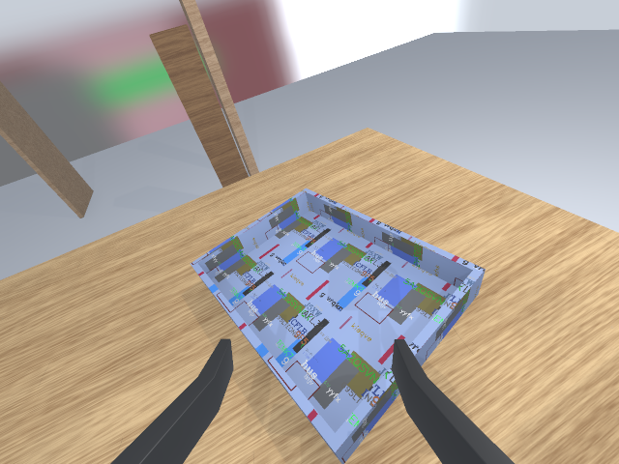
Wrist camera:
Operator: Give the depth of the tray seen at (337, 306) relative to the camera. Measure in millimetres.
Robot: 235 mm
Operator: Out of the spot at pixel (396, 328) and the spot at pixel (517, 113), which is closer in?
Robot: the spot at pixel (396, 328)
Operator: Can you tell how far the spot at pixel (191, 461) is from the camera? Measure in millimetres.
Robot: 176 mm
Operator: Which has the larger distance to the camera, the spot at pixel (179, 233) or the spot at pixel (350, 351)?
Robot: the spot at pixel (179, 233)
